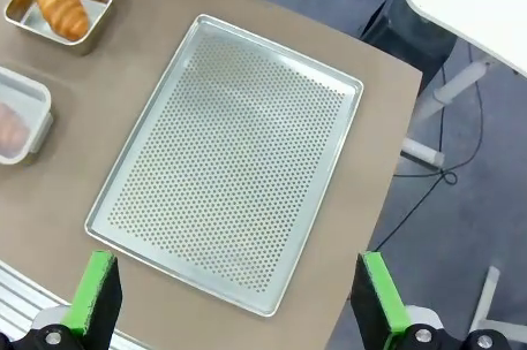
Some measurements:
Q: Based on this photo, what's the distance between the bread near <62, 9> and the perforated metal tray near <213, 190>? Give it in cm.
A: 39.4 centimeters.
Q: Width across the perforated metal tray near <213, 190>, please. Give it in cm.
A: 30.8 centimeters.
